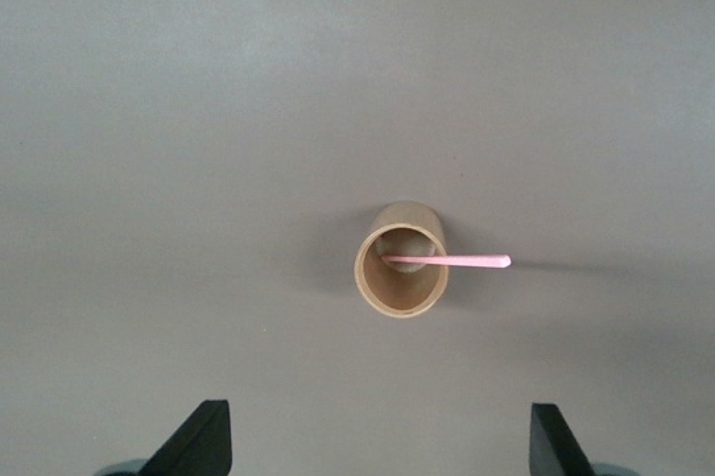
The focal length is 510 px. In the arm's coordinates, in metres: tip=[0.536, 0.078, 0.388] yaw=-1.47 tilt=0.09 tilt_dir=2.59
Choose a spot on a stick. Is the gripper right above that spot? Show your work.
Stick: at (449, 260)
Spot straight below the gripper: (424, 217)
Offset right in the picture ≈ 0.025 m
Offset up in the picture ≈ -0.013 m
Picture right, in the arm's axes = (cos(yaw), sin(yaw)) = (cos(-1.47), sin(-1.47)) = (0.101, -0.995)
Picture up, in the arm's axes = (-sin(yaw), cos(yaw)) = (0.995, 0.101)
Move = offset right × picture right + offset up × picture up = 0.025 × (0.101, -0.995) + (-0.013) × (0.995, 0.101) = (-0.010, -0.026) m
Target = tip + move = (0.536, 0.078) + (-0.010, -0.026) = (0.526, 0.052) m
Length of the move = √((-0.010)² + (-0.026)²) = 0.028 m
Lined up (within 0.02 m)? 0.028 ≥ 0.02, so no
